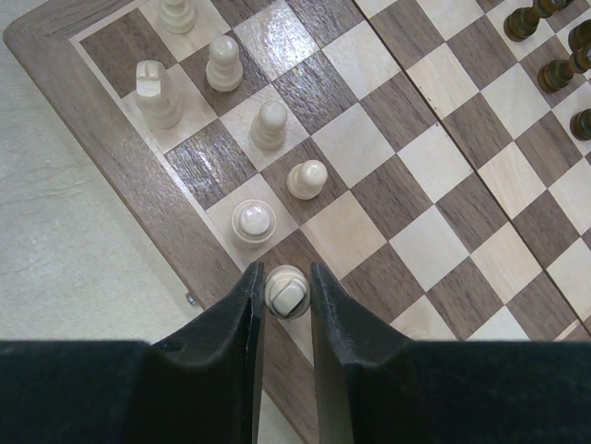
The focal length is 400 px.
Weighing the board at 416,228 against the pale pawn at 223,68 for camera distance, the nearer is the pale pawn.
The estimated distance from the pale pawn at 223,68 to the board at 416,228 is 113 mm.
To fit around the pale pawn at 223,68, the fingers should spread 13 mm.
